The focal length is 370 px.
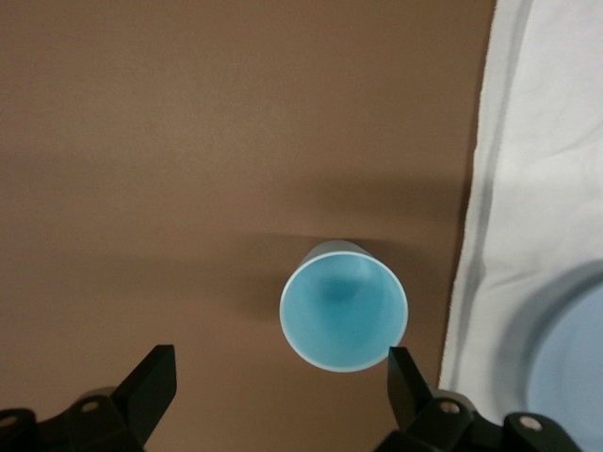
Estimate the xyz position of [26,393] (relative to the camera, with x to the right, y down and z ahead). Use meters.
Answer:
(-0.246, 0.145, 0.321)

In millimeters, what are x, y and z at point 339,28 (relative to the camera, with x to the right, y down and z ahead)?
(26, -148, 267)

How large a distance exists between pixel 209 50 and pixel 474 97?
7.95 inches

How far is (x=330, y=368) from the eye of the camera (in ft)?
0.73

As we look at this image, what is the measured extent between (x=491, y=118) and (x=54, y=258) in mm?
367

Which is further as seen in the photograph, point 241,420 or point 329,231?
point 241,420

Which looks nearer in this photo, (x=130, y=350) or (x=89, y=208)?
(x=89, y=208)

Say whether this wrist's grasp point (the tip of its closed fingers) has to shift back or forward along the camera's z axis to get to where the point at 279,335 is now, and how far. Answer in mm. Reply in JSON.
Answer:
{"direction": "forward", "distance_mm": 144}

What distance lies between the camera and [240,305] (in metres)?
0.30

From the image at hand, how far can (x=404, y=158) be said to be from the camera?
282mm

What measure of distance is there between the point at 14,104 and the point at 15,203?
3.07 inches

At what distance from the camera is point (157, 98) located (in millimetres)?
278

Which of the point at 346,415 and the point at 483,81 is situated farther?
the point at 346,415

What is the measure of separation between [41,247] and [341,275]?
24.8 centimetres

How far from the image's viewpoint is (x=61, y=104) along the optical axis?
0.917ft

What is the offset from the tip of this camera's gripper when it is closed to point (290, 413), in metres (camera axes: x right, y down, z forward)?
(-0.002, 0.100, 0.156)

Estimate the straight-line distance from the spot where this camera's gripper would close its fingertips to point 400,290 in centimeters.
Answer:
9.3

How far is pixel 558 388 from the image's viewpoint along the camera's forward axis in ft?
1.00

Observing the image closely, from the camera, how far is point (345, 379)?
314mm

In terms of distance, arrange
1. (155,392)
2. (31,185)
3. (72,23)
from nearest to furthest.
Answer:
1. (155,392)
2. (72,23)
3. (31,185)

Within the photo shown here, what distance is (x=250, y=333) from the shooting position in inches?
12.14

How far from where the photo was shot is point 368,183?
28.6cm

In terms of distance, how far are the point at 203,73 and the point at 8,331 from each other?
10.81 inches

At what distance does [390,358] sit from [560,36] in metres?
0.27

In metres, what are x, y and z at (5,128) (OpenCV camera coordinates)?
(-0.234, -0.079, 0.283)

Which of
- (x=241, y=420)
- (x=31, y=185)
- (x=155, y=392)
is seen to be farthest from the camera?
(x=241, y=420)

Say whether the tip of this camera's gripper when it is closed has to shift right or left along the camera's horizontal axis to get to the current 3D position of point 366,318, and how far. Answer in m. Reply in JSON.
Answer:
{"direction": "right", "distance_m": 0.056}
